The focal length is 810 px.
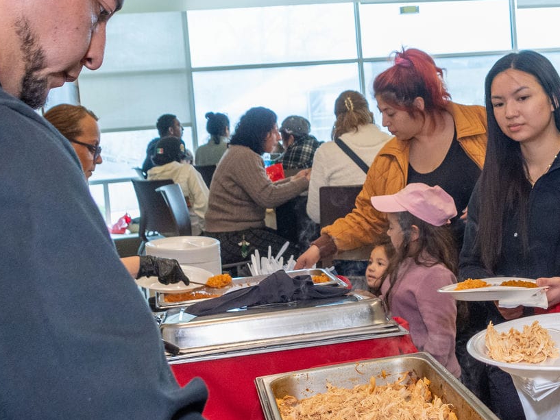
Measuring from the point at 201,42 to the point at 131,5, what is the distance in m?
1.60

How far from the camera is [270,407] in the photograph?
66.4 inches

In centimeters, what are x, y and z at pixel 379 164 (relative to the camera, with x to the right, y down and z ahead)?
(36, -16, 287)

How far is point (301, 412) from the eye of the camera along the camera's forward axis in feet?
5.63

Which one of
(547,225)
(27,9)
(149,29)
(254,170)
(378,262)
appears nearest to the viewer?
(27,9)

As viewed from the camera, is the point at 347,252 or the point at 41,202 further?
the point at 347,252

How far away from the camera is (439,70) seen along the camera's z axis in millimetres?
2789

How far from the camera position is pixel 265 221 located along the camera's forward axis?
456 centimetres

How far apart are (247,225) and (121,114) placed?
7.10 meters

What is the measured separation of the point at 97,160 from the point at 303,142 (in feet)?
8.71

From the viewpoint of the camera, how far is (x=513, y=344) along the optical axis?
131cm

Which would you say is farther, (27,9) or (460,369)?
(460,369)

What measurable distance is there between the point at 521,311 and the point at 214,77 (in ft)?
31.5

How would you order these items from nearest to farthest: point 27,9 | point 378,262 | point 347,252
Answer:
point 27,9 < point 378,262 < point 347,252

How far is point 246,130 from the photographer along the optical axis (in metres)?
4.50

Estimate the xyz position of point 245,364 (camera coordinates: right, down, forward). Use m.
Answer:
(-0.08, 0.39, 2.09)

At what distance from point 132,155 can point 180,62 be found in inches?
56.0

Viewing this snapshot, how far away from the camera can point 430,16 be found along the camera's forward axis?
1154 cm

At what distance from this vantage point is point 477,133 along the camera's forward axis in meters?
2.71

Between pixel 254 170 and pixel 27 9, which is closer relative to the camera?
pixel 27 9

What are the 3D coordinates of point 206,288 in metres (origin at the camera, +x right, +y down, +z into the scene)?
(-0.24, 0.27, 2.81)

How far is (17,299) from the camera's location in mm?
643

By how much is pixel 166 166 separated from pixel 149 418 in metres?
5.82
